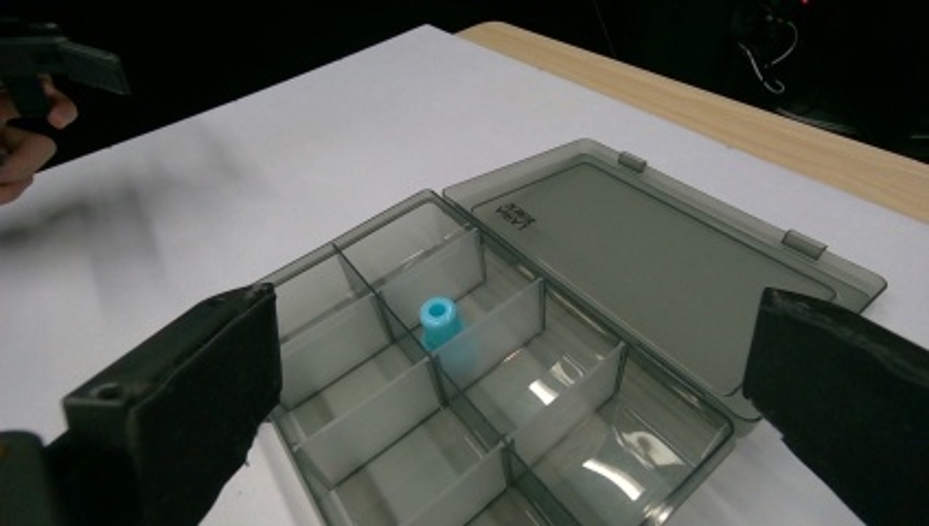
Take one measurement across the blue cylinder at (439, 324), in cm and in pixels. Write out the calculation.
Physical size ≈ 1.8 cm
Edge pixels: (421, 324), (461, 324)
Apparent size = 461 - 421 = 40 px
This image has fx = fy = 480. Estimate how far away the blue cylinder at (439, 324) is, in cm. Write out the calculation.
Depth = focal length · physical size / apparent size = 480 · 1.8 / 40 = 21.6 cm
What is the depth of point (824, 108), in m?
1.21
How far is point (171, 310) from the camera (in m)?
0.30
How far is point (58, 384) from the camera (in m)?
0.27
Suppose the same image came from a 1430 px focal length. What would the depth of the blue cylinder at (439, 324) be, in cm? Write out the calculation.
Depth = focal length · physical size / apparent size = 1430 · 1.8 / 40 = 64.3 cm
